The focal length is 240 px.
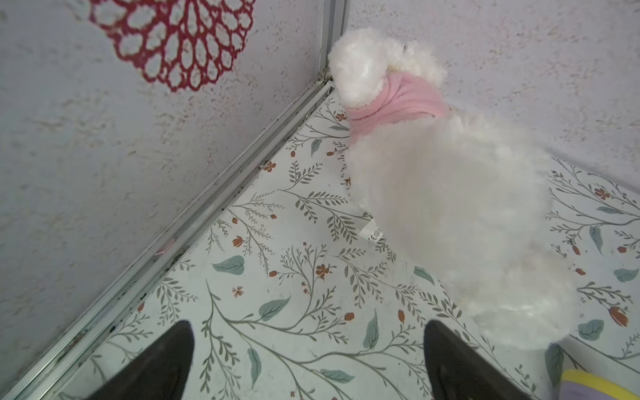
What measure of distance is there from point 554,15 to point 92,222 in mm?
540

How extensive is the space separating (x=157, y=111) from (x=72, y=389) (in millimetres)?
237

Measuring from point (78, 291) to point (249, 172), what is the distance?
0.208m

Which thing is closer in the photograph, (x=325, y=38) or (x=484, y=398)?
(x=484, y=398)

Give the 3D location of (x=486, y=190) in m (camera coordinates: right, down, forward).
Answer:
(0.066, -0.004, 0.098)

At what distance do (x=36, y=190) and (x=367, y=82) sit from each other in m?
0.274

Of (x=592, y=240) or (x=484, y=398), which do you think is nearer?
(x=484, y=398)

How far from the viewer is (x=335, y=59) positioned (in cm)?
20.0

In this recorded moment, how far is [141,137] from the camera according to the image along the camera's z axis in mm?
225

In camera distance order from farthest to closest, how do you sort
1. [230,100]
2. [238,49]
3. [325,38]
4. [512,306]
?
[325,38]
[230,100]
[238,49]
[512,306]

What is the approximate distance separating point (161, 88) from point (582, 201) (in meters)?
0.484

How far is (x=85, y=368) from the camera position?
0.205m

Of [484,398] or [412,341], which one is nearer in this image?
[484,398]

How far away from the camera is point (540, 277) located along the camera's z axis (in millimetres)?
154

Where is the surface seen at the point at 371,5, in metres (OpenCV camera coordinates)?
(0.081, -0.292, 0.385)

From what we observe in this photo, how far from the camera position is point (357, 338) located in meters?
0.225

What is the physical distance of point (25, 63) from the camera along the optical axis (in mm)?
143

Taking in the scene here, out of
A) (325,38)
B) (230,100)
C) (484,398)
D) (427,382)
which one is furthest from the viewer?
(325,38)

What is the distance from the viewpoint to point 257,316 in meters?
0.230

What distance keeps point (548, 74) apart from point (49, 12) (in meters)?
0.498

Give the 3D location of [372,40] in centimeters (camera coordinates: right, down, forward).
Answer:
(4.2, -12.1, 19.5)

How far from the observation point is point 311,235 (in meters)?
0.270

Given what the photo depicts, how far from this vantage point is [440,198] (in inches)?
4.18
